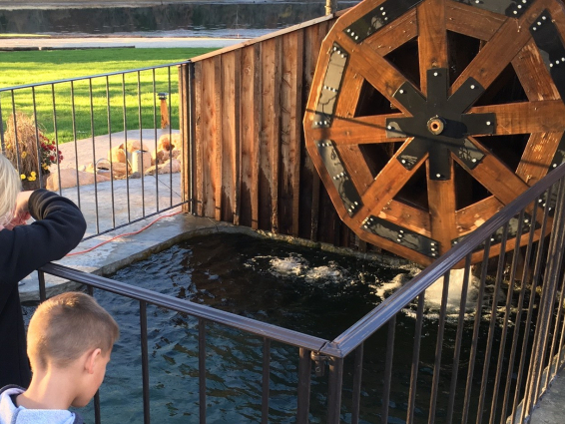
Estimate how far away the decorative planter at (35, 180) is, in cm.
737.9
